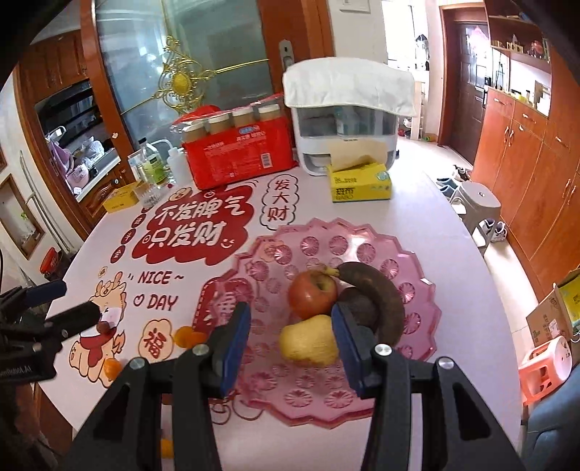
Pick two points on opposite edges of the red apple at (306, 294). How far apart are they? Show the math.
Physical size ≈ 6.7 cm
Endpoints: (287, 300), (338, 285)
Size in pixels = √((338 - 287)² + (300 - 285)²) = 53 px
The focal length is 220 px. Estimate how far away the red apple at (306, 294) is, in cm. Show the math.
Distance = focal length × physical size / size in pixels = 220 × 6.7 / 53 = 27.8 cm
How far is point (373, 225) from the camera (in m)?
0.406
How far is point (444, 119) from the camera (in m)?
2.021
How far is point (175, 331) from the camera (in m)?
0.309
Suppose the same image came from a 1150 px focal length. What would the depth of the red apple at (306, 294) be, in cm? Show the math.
Distance = focal length × physical size / size in pixels = 1150 × 6.7 / 53 = 145.4 cm
